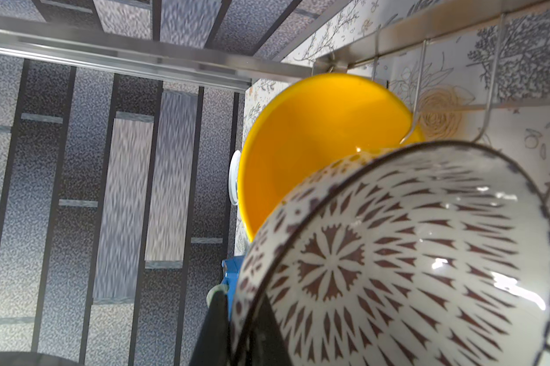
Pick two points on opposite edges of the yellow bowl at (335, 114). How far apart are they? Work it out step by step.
Actual size ≈ 9.5 cm
Edges: (237, 184), (386, 89)
Size in the image = sqrt((386 - 237)^2 + (184 - 89)^2) = 177 px
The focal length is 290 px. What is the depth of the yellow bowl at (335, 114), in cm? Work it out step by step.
Distance from the camera = focal length * actual size / size in the image = 290 * 9.5 / 177 = 15.6 cm
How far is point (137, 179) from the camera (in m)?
0.628
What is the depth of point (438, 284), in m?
0.123
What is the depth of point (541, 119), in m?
0.143
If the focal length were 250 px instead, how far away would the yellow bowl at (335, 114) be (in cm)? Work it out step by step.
Distance from the camera = focal length * actual size / size in the image = 250 * 9.5 / 177 = 13.4 cm
